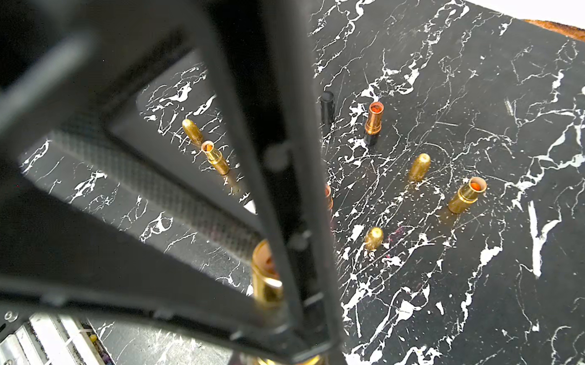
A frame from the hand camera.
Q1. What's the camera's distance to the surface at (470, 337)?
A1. 287 mm

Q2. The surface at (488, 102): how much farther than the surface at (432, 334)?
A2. 95 mm

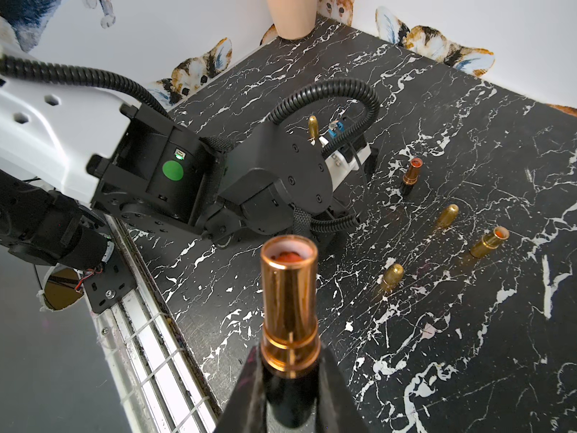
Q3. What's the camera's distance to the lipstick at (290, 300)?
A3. 64 mm

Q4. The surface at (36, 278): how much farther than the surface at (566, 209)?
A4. 98 mm

